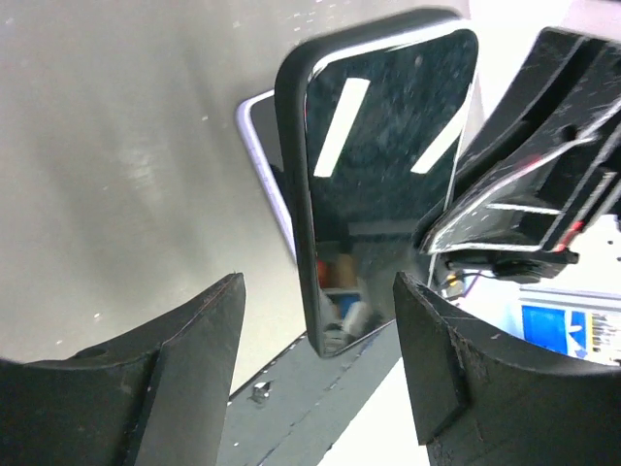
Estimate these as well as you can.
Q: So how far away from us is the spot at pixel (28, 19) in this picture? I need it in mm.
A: 186mm.
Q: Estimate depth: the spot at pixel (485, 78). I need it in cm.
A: 66.0cm.
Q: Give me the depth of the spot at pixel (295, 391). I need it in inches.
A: 12.6in.
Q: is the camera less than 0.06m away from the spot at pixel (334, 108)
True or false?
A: False.
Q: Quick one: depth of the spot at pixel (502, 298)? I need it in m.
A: 0.729m.
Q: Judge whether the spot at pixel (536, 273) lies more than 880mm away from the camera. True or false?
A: False.
